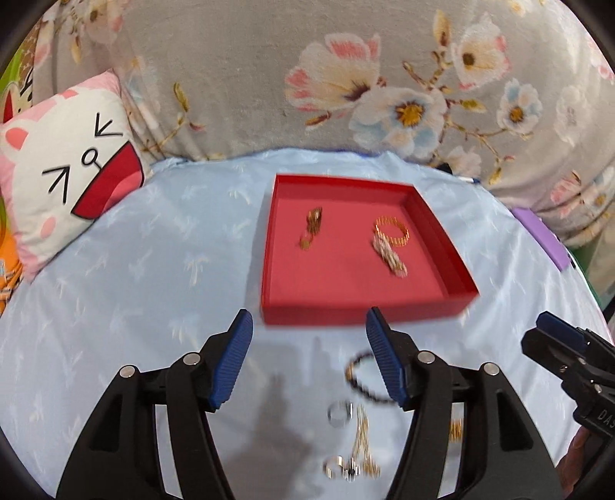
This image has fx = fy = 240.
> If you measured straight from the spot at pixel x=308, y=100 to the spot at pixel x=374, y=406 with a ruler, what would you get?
About 49.4 cm.
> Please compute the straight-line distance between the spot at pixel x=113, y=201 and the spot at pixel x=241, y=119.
About 30.7 cm.
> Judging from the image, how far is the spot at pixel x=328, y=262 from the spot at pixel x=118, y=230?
About 35.3 cm.
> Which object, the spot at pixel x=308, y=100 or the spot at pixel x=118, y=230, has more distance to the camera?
The spot at pixel x=308, y=100.
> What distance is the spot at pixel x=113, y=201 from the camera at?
About 33.1 cm.
